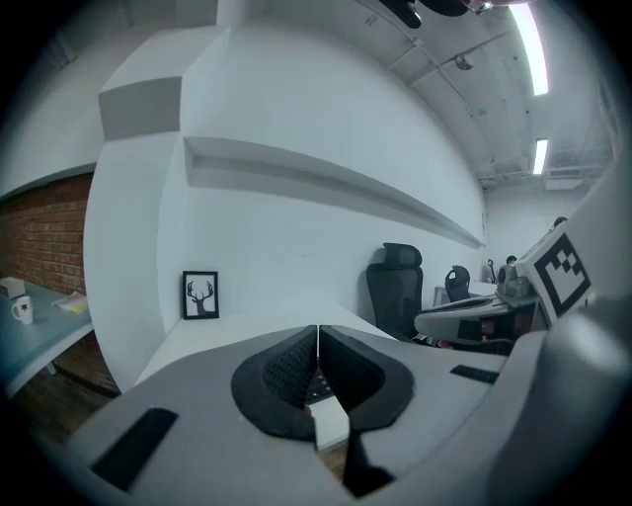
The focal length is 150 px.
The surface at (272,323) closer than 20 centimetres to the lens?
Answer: no
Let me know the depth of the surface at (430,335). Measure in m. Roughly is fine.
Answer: approximately 0.12 metres
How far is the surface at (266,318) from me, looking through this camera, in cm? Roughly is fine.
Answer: approximately 60 centimetres
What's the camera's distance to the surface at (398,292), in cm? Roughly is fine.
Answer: approximately 88 centimetres
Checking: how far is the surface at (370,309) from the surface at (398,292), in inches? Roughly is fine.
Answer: approximately 9 inches
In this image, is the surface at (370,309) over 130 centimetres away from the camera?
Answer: no
